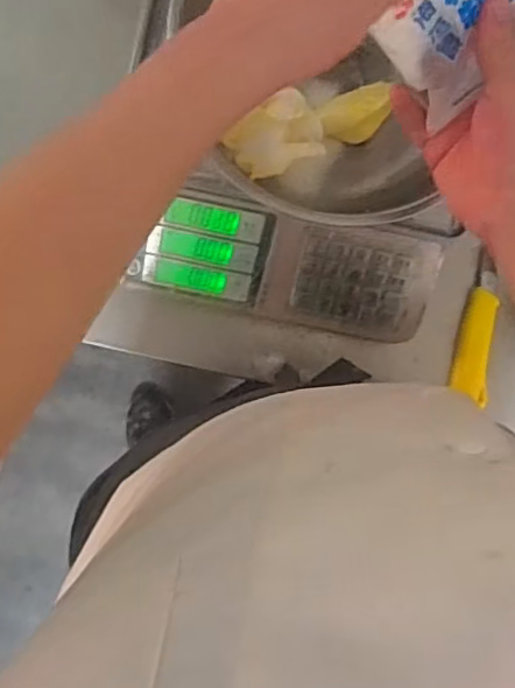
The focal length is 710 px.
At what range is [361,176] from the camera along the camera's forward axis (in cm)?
65.3

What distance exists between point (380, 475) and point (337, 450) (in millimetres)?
32

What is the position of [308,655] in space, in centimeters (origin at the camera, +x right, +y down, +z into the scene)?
(1.6, 9.8, 23.1)

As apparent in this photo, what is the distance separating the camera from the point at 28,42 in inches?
29.25

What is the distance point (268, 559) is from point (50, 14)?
0.69 m

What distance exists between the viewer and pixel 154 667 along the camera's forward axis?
0.21 m

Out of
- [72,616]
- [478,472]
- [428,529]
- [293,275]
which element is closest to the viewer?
[72,616]

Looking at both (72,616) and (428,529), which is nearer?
(72,616)

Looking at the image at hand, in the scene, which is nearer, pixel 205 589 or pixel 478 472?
pixel 205 589

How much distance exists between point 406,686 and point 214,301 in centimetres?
53.1

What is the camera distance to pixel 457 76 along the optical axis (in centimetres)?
45.8

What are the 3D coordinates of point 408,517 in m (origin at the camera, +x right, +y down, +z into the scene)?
(0.059, 0.067, 0.284)

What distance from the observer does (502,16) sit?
430 millimetres

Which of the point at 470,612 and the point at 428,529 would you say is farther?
the point at 428,529

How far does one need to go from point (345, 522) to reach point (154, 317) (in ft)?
1.75

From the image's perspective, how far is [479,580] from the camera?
0.26 meters

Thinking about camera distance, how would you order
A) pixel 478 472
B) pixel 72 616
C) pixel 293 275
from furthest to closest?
pixel 293 275
pixel 478 472
pixel 72 616

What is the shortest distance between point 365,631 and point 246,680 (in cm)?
4.4

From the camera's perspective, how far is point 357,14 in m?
0.35

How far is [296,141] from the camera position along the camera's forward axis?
2.030 ft

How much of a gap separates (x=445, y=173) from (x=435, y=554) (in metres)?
0.30

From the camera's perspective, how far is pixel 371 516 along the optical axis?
28.5cm

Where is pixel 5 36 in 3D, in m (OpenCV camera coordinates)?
(-0.276, -0.338, 0.743)
